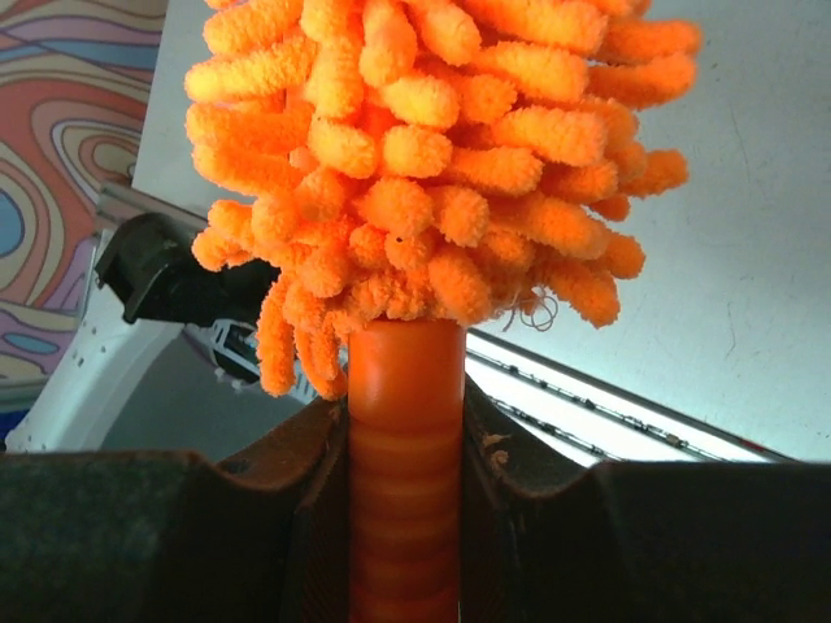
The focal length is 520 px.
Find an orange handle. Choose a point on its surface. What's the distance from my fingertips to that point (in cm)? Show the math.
Where the fingertips would meet: pixel (408, 377), depth ≈ 14.9 cm
Orange handle: pixel (405, 364), depth ≈ 10.1 cm
Forward = object depth - fingertip depth = 10.1 - 14.9 = -4.8 cm
Right of the fingertips ≈ 0.0 cm
Down from the fingertips ≈ -0.8 cm
Distance = √(forward² + right² + down²) = √((-4.8)² + 0.0² + (-0.8)²) = 4.9 cm
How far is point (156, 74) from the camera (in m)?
0.618
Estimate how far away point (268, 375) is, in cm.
10.3
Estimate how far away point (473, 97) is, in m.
0.088
